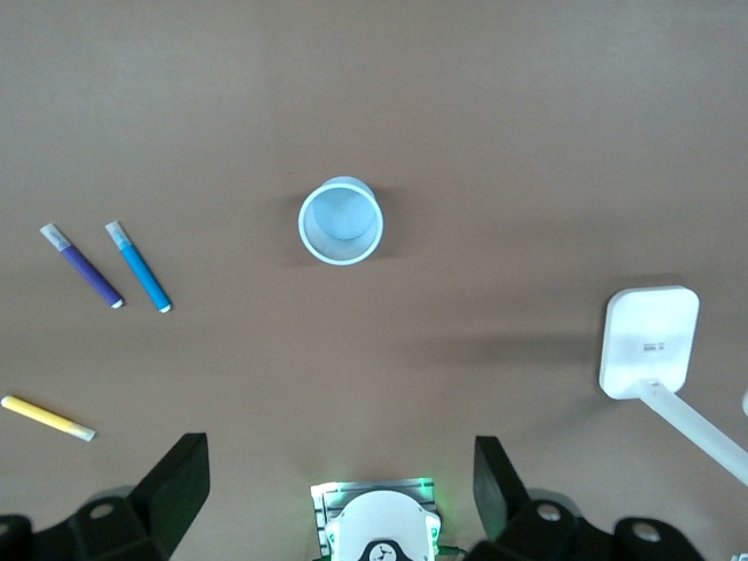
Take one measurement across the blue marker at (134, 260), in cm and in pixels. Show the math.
Actual size ≈ 13.2 cm
Opposite edges: (111, 223), (167, 311)
Size in the image = √((167 - 111)² + (311 - 223)²) = 104 px
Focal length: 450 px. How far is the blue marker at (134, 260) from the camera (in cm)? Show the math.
Distance from the camera = focal length × actual size / size in the image = 450 × 13.2 / 104 = 57.1 cm
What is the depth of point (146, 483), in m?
0.118
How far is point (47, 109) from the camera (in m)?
0.533
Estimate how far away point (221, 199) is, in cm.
57.1
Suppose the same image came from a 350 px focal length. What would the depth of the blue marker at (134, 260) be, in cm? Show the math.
Distance from the camera = focal length × actual size / size in the image = 350 × 13.2 / 104 = 44.4 cm
